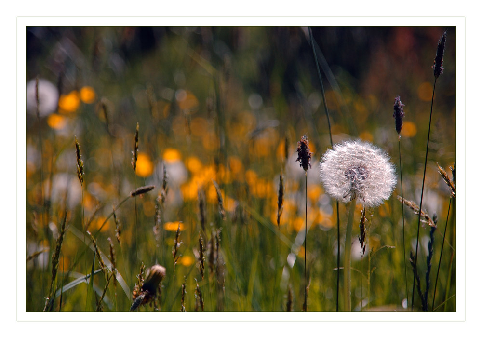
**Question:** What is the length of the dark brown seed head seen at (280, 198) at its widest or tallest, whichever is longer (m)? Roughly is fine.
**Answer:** About 0.03 meters.

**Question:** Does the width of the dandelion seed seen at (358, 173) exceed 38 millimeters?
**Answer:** Yes.

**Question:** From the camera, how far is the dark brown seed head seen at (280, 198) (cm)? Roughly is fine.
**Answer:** About 31 centimeters.

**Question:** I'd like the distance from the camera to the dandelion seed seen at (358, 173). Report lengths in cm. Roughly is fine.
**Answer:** About 30 centimeters.

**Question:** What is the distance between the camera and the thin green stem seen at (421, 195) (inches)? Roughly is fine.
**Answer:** About 13 inches.

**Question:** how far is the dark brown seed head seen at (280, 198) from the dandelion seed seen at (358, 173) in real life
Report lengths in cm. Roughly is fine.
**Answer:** About 5 centimeters.

